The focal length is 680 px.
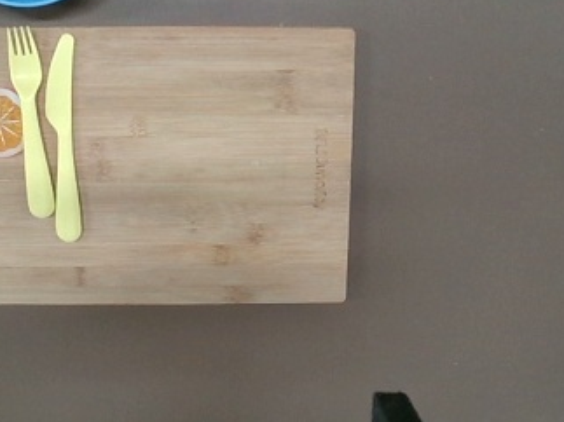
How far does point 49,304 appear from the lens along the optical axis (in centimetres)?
58.8

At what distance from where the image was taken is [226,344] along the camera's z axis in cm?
61.8

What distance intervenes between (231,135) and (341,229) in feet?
0.411

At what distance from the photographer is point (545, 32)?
581 mm

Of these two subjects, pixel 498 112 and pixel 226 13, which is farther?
pixel 498 112

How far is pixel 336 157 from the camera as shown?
574mm

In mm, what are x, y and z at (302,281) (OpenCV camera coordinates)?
(17, 60, 599)

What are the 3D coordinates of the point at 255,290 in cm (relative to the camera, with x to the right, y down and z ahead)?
(-2.4, 6.8, 59.6)

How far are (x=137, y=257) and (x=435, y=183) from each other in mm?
266

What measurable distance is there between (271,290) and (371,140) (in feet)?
0.510

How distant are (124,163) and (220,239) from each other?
0.105m

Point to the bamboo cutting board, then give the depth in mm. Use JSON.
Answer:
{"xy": [178, 164], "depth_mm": 560}

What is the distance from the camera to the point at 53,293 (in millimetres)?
577

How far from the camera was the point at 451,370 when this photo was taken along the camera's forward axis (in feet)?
2.133

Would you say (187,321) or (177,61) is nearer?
(177,61)

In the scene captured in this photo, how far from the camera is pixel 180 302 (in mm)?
592

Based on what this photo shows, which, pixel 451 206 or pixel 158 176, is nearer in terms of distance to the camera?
pixel 158 176

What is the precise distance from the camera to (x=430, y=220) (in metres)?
0.611
